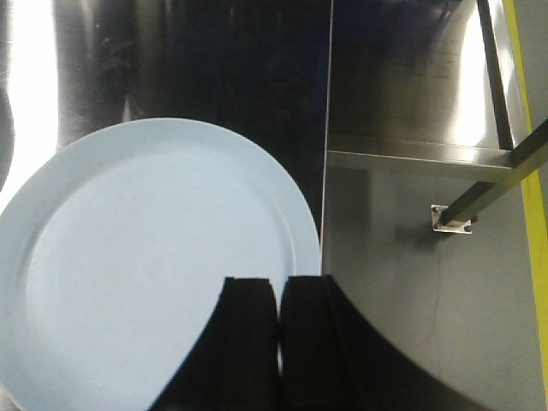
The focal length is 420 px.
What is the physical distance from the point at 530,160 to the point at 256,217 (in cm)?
65.7

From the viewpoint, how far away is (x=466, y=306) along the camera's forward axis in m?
1.08

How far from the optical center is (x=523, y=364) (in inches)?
40.24

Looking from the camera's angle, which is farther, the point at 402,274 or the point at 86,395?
the point at 402,274

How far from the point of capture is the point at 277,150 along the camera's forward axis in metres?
0.30

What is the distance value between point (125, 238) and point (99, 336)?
0.06m

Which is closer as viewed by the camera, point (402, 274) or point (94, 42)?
point (94, 42)

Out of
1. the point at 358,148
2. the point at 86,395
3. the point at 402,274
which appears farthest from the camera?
the point at 402,274

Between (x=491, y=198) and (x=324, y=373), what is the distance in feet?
3.05

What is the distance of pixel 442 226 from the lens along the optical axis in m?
1.09

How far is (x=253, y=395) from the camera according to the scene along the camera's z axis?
0.07m

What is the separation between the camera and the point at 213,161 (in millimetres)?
283

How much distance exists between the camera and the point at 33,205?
25.3 cm

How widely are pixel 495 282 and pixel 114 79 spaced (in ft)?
3.56

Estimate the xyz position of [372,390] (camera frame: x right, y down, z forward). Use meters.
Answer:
(0.016, 0.031, 0.070)

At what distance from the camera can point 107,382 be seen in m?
0.23

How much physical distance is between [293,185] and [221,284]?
75 mm

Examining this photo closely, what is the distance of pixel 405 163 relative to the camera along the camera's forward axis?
78.0 cm

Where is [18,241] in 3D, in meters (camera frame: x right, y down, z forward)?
(-0.147, 0.025, 0.247)

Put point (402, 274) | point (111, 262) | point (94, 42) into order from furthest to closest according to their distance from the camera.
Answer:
point (402, 274)
point (94, 42)
point (111, 262)

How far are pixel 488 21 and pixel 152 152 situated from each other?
942mm

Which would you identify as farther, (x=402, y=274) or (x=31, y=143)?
(x=402, y=274)

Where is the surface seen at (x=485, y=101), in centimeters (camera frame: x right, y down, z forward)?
(41.9, -19.3, 86.6)
